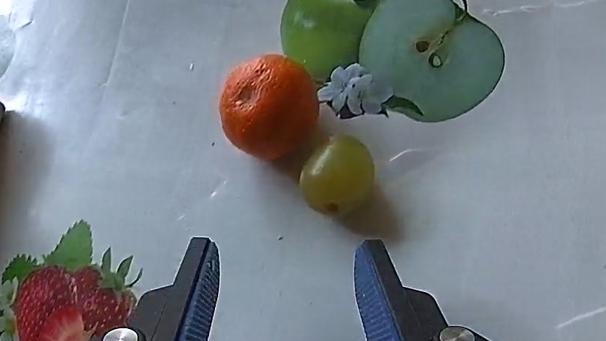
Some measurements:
Question: Hey, how wide's the green grape at column 337, row 176?
Answer: 2.5 cm.

